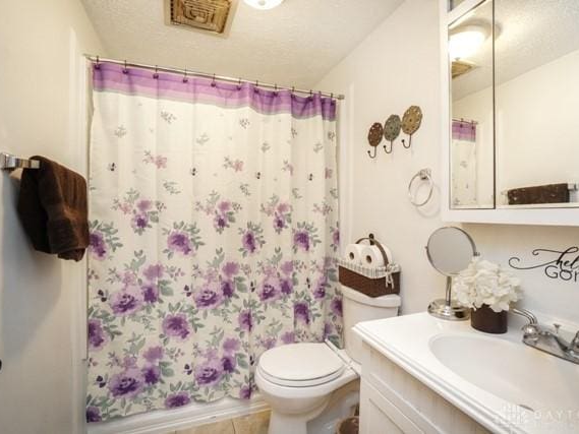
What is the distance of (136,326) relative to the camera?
4.73ft

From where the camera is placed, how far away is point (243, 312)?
62.3 inches

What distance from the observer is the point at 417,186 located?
122 centimetres

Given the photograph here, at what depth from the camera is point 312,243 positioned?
5.64 ft

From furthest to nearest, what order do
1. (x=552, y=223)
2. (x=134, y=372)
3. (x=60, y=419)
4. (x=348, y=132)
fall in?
1. (x=348, y=132)
2. (x=134, y=372)
3. (x=60, y=419)
4. (x=552, y=223)

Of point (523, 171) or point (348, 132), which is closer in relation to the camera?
point (523, 171)

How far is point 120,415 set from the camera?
1.42 metres

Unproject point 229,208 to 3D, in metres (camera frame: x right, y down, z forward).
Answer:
(-0.35, -0.05, 1.56)

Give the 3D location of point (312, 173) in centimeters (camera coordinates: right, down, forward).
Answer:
(16, -29, 172)

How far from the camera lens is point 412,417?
0.67 m

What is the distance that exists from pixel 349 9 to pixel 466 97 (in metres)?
0.81

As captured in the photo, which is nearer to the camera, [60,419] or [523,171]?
[523,171]

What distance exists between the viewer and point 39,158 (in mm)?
877

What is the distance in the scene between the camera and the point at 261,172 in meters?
1.62

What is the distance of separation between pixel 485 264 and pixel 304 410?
1.01 m

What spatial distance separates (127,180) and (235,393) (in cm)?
137

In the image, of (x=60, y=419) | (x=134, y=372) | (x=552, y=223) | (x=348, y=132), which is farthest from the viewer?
(x=348, y=132)

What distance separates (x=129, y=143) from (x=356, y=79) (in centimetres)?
139

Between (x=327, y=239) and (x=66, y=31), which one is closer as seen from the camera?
(x=66, y=31)

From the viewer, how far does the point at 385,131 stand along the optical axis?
142cm

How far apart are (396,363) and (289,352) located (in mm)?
837

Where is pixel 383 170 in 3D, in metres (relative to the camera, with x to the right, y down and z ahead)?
(0.52, -0.26, 1.45)

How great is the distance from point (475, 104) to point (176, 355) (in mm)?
1857
